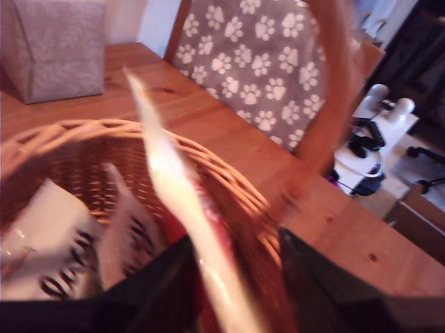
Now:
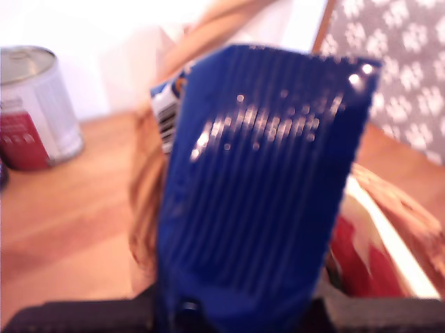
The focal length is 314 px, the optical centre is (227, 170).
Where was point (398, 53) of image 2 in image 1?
[251, 41]
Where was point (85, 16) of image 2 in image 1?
out of view
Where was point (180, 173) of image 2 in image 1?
moved
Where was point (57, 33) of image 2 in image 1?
out of view
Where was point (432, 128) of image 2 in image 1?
[275, 114]
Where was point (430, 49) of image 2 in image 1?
[276, 41]
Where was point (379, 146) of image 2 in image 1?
[232, 127]
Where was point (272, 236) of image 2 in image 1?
moved
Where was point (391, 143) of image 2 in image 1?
[243, 125]
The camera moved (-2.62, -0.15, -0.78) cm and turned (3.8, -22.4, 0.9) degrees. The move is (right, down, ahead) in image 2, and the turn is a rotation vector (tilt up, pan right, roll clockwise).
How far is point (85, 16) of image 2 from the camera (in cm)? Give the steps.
Same point in image 1: out of view, so can't triangulate
Estimated depth ≈ 40.4 cm
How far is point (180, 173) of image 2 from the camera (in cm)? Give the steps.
Same point in image 1: it moved, so can't triangulate
Estimated depth ≈ 6.5 cm
